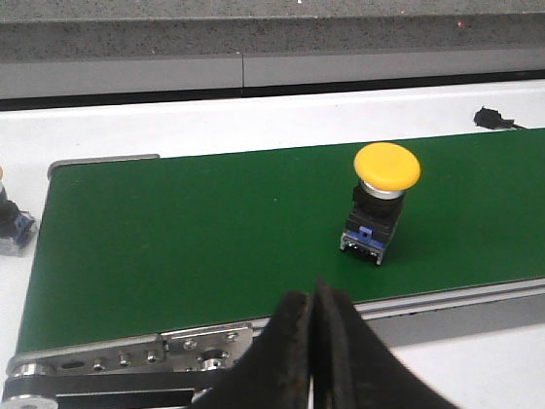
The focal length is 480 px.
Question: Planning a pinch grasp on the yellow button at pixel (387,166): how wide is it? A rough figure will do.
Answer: About 0.04 m.

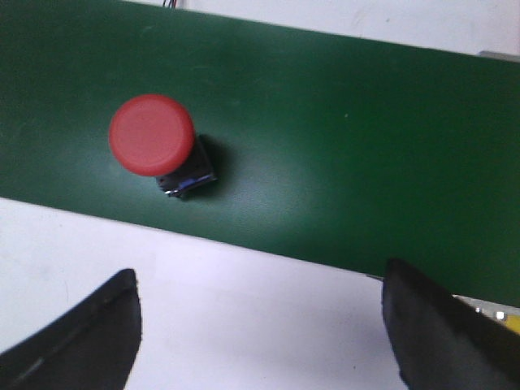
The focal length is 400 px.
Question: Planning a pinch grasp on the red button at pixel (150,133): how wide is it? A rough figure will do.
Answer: About 0.04 m.

